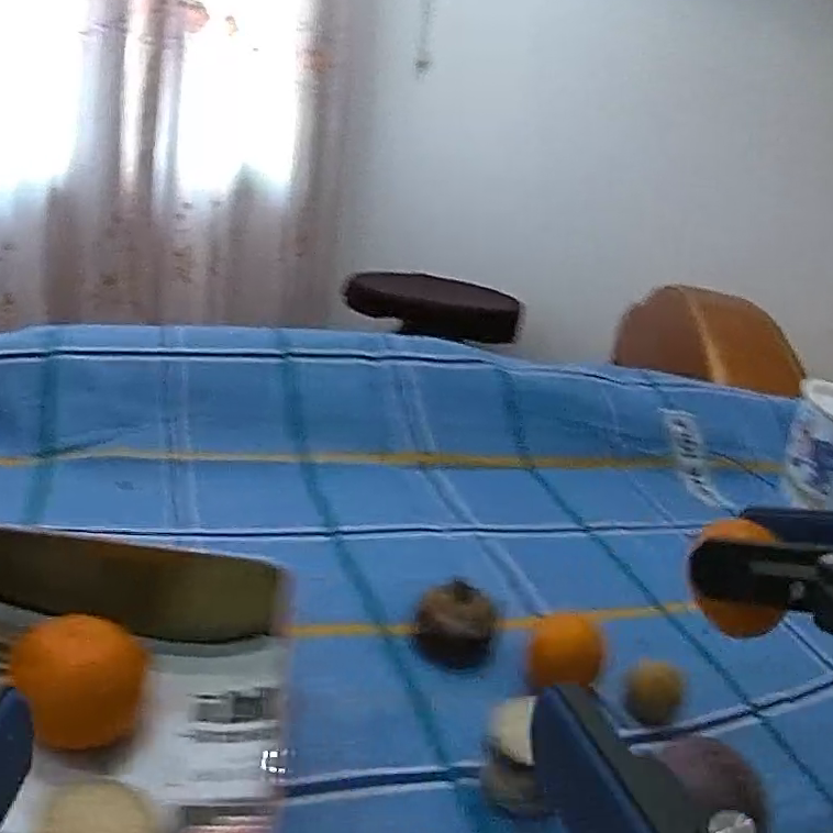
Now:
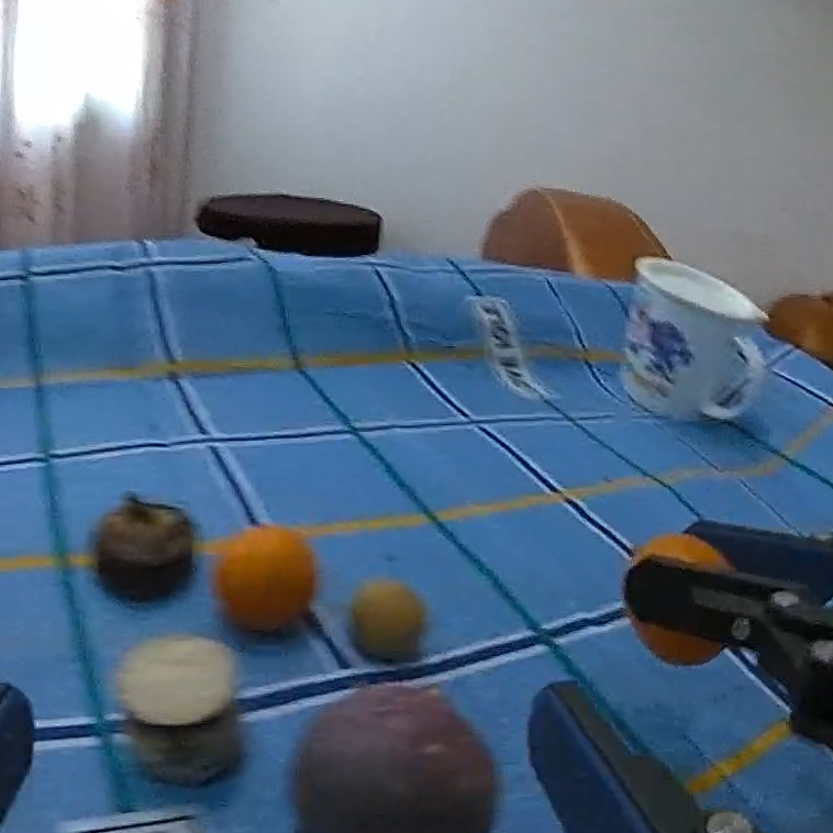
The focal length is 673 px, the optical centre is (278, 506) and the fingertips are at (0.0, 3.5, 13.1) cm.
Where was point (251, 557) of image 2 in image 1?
[560, 635]
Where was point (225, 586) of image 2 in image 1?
[539, 657]
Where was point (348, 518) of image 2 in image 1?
[603, 607]
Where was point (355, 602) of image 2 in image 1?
[629, 677]
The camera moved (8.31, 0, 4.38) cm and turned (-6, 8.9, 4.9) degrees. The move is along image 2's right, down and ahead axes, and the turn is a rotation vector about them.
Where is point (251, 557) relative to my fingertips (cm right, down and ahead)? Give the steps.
Same point in image 1: (560, 635)
Lens distortion: too large to triangulate
Depth ≈ 21.5 cm
Right of the camera = (x − centre x) × depth / focal length = (251 − 278) × 21.5 / 673 = -0.9 cm
Down from the camera = (y − centre y) × depth / focal length = (557 − 506) × 21.5 / 673 = 1.6 cm
From the fingertips = (right, down, depth) − fingertips = (-0.9, 1.6, 21.5) − (0.0, 3.5, 13.1) = (-0.9, -1.9, 8.4) cm
Would the fingertips close on that exact spot? no
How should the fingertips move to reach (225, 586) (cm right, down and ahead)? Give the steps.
Same point in image 1: (539, 657)
Lens distortion: too large to triangulate
Depth ≈ 21.4 cm
Right of the camera = (x − centre x) × depth / focal length = (225 − 278) × 21.4 / 673 = -1.7 cm
Down from the camera = (y − centre y) × depth / focal length = (586 − 506) × 21.4 / 673 = 2.5 cm
From the fingertips = (right, down, depth) − fingertips = (-1.7, 2.5, 21.4) − (0.0, 3.5, 13.1) = (-1.7, -1.0, 8.3) cm
Would the fingertips close on that exact spot? no
